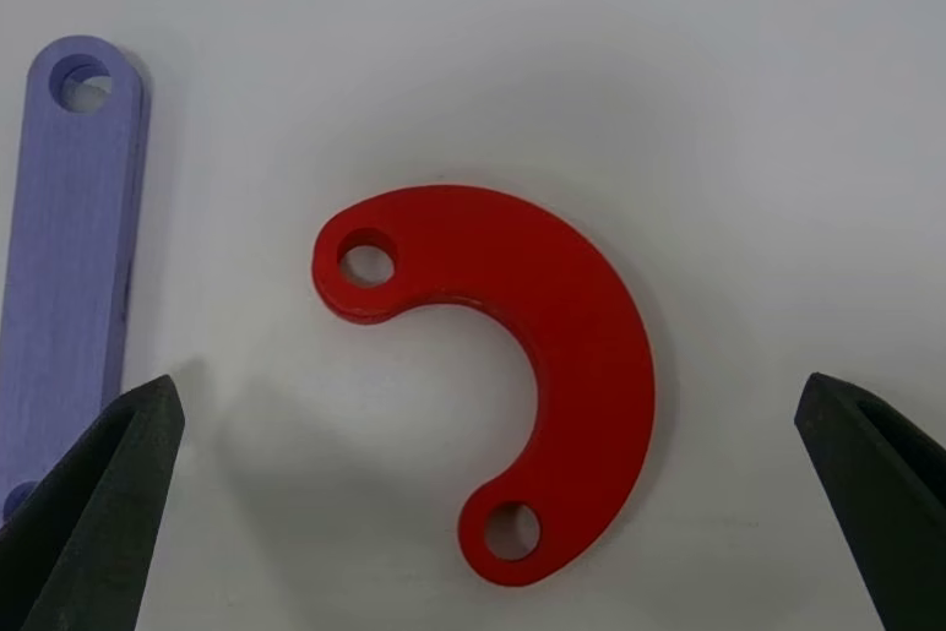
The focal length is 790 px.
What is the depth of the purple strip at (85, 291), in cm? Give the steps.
Actual span ≈ 2.0 cm
Edge pixels: (5, 282), (129, 296)
Span in pixels = √((129 − 5)² + (296 − 282)²) = 125 px
Depth = focal length × actual span ÷ span in pixels = 790 × 2.0 ÷ 125 = 12.6 cm
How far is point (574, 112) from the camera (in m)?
0.141
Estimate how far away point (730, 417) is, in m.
0.137
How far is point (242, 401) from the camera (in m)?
0.136
